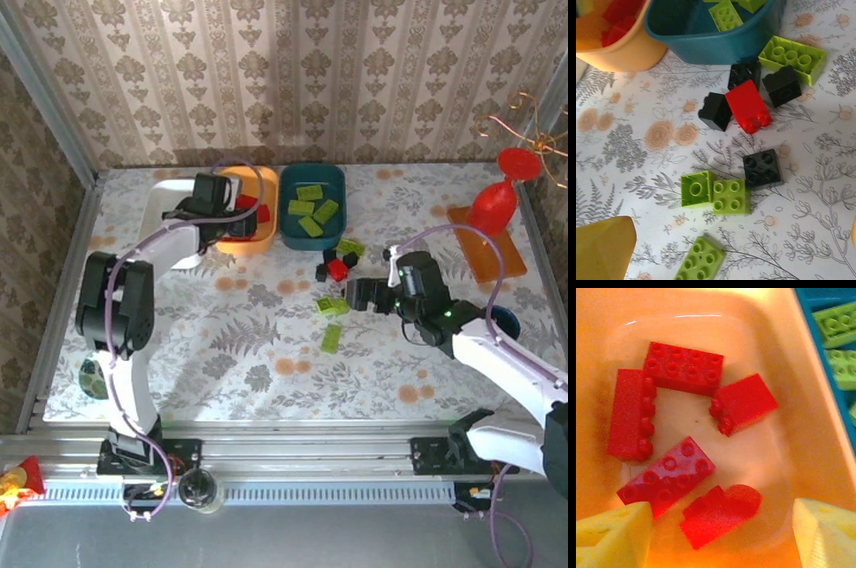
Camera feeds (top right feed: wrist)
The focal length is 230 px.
line length the red brick seen at x=749, y=106 to the oblong lime brick seen at x=793, y=58	78 mm
the black square seen at x=762, y=168 - width	32 mm
the black square seen at x=762, y=168–the black cube seen at x=715, y=111 distance	76 mm
which nearer the black square seen at x=762, y=168 or the oblong lime brick seen at x=793, y=58	The black square
